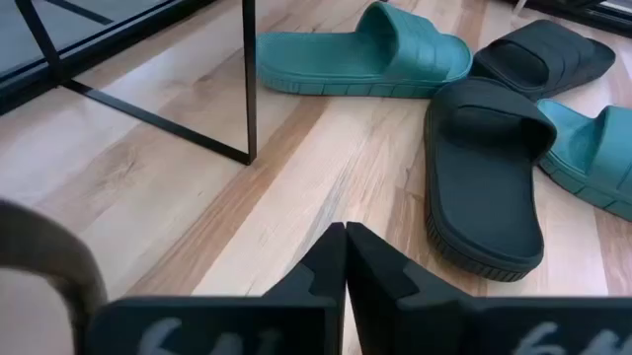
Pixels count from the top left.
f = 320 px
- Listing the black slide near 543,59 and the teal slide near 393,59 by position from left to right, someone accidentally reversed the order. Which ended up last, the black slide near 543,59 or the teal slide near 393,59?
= the teal slide
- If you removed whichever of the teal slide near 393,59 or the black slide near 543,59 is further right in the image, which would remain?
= the teal slide
